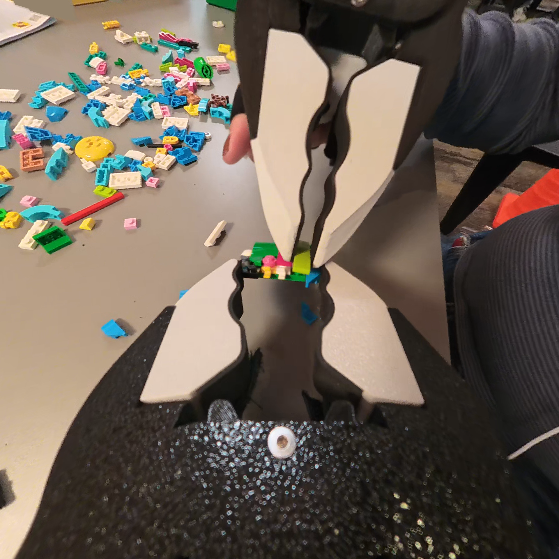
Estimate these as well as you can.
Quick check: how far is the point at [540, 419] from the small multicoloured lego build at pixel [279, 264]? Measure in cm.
Straight-line distance, the point at [540, 419] to the small multicoloured lego build at pixel [279, 264]: 23.0 cm.
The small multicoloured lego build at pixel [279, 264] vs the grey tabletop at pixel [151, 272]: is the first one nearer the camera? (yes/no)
Yes.
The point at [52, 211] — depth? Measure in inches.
Relative to the camera, the point at [52, 211] sits at a depth of 6.9 in.
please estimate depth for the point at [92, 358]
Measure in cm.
Seen from the camera, the point at [92, 358] lies at a depth of 14.0 cm.
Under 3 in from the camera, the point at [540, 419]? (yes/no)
No.
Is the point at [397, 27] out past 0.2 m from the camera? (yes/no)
No.
